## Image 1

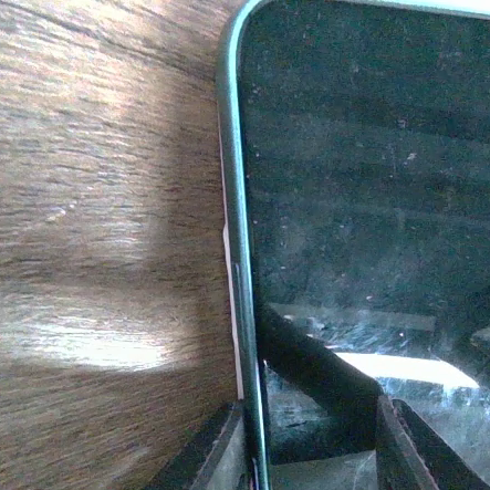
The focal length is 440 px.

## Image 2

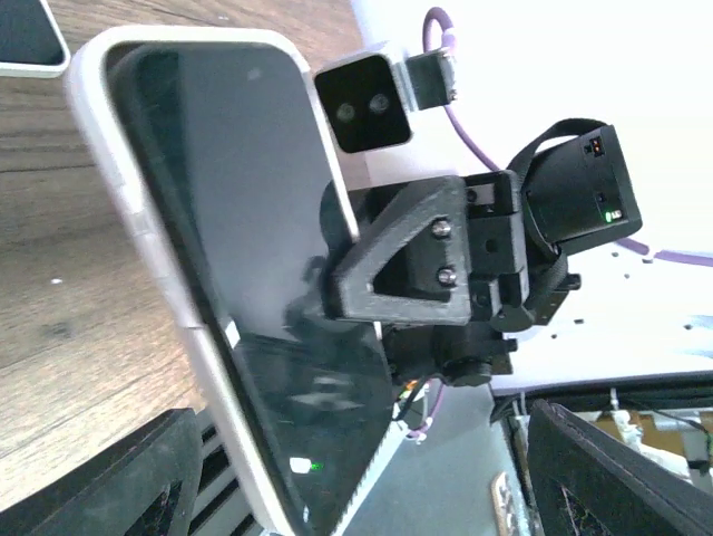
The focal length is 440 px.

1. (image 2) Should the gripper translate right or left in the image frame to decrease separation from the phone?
Left.
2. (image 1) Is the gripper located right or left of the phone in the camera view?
Left.
